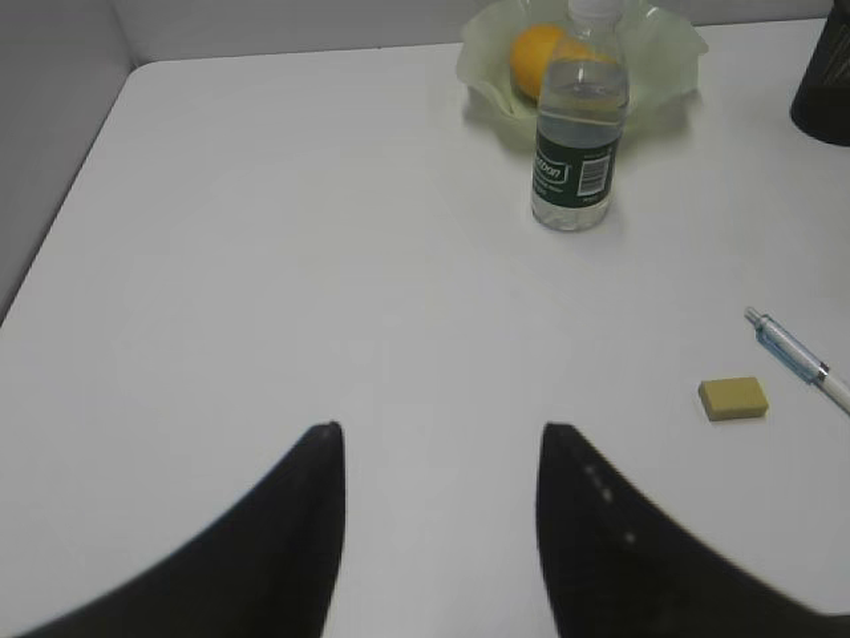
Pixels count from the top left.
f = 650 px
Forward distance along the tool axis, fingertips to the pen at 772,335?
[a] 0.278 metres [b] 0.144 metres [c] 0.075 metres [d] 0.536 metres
a
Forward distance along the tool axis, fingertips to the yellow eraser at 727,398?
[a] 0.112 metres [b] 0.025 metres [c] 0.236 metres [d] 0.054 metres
c
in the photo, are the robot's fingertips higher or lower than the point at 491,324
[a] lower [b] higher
a
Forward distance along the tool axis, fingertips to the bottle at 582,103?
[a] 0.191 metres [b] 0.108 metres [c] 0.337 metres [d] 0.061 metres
c
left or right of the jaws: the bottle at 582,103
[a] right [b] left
a
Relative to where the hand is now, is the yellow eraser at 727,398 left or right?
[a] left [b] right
b
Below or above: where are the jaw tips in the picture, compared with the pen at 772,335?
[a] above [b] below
b
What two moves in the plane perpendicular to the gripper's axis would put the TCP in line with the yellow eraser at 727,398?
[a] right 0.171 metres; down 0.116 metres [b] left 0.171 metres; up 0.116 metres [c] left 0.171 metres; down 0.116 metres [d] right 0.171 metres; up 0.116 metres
a
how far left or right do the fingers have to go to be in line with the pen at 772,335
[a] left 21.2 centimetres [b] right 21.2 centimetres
b
